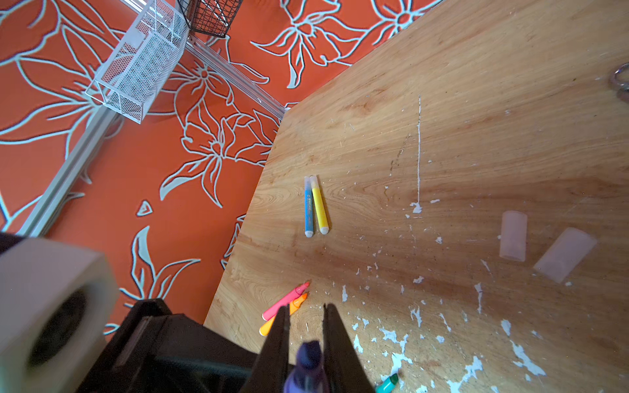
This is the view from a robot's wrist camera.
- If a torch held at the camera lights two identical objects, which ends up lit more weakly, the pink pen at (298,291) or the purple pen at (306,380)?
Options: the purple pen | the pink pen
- the pink pen
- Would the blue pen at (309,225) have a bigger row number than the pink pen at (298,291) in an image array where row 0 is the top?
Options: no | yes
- no
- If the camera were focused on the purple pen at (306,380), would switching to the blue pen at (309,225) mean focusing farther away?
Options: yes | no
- yes
